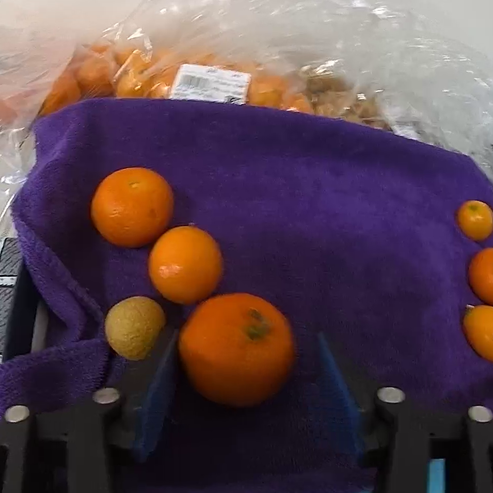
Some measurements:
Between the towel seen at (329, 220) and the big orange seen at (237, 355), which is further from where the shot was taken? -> The towel
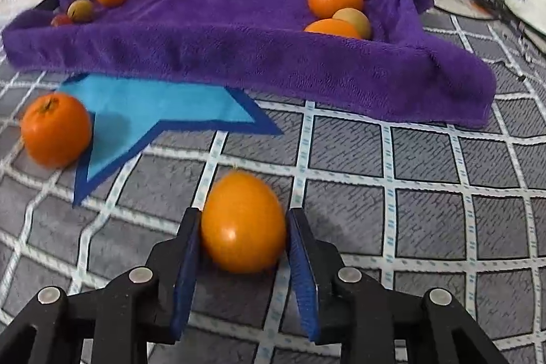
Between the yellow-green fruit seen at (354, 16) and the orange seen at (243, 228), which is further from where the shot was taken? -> The yellow-green fruit
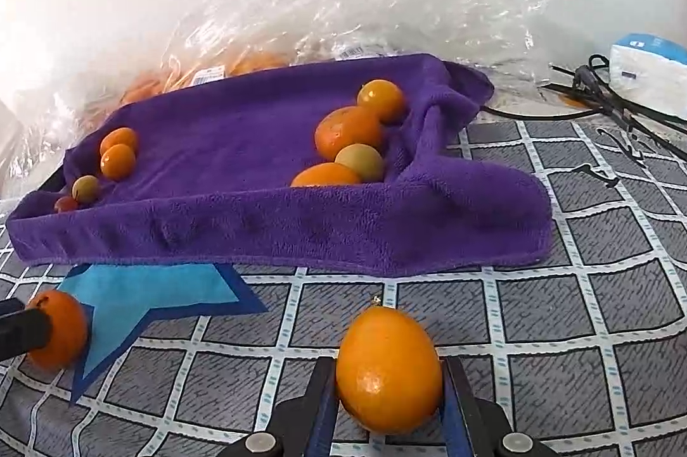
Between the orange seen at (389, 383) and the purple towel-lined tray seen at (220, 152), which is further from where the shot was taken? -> The purple towel-lined tray
